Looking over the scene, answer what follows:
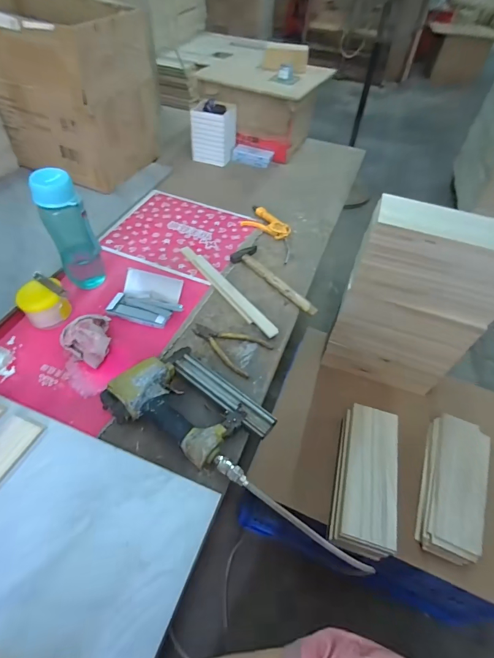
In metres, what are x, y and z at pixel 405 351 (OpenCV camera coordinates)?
(0.387, 0.055, 0.864)

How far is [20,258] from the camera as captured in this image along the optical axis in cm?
79.4

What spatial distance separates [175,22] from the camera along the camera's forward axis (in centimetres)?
200.8

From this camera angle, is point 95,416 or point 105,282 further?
point 105,282

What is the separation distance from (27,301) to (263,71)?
993mm

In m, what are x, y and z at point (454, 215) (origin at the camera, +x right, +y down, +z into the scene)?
(0.372, -0.204, 0.635)

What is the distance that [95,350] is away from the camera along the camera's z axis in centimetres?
62.3

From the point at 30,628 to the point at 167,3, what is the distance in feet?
8.52

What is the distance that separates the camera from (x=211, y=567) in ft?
3.22

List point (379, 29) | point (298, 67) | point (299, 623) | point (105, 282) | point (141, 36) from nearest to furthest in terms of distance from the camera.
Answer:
1. point (105, 282)
2. point (141, 36)
3. point (299, 623)
4. point (298, 67)
5. point (379, 29)

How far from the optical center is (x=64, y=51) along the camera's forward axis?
0.73m

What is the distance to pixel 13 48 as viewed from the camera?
76.4cm

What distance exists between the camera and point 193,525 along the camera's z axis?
1.531ft

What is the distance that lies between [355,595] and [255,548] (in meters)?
0.29

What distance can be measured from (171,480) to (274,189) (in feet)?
2.86

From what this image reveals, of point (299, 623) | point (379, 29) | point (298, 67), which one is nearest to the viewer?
point (299, 623)

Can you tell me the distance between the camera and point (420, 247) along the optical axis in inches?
24.75

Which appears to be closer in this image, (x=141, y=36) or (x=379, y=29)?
(x=141, y=36)

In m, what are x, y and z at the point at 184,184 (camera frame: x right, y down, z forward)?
(-0.188, -0.433, 1.057)

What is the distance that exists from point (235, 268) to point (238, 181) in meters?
0.41

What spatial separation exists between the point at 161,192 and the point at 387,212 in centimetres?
65.9

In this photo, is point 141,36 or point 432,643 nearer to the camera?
point 141,36

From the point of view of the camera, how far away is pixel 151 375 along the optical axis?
562mm
